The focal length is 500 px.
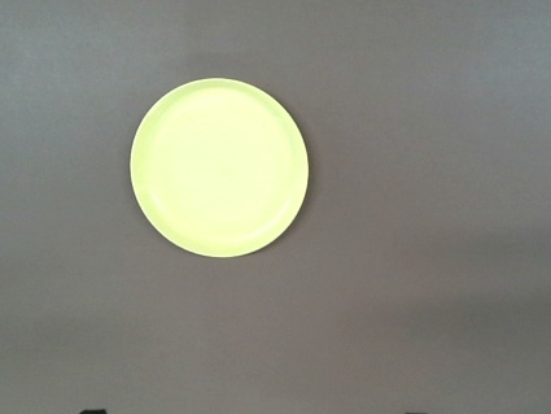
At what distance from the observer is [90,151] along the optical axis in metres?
0.55

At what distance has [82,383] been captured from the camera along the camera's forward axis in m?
0.59

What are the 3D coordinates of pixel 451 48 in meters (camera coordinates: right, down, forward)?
(0.180, -0.161, 0.517)

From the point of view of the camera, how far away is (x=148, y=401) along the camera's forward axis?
59.2 centimetres

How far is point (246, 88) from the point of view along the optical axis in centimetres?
52.0

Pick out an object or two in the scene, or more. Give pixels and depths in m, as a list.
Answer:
- yellow plate [219,168]: 0.541 m

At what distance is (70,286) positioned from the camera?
572 mm

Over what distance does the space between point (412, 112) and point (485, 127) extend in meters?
0.08

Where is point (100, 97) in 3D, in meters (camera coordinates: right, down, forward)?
(-0.182, -0.113, 0.539)

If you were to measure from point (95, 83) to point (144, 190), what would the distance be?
120 millimetres

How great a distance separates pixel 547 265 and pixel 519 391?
0.517 ft

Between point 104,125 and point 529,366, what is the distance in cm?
55.4

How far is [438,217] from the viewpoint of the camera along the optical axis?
1.785 feet

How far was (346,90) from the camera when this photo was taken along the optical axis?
20.76 inches

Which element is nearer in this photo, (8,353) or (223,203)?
(223,203)

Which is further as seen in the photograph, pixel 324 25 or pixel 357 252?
pixel 357 252

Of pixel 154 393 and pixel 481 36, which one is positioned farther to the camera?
pixel 154 393

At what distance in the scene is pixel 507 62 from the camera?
51.6 cm
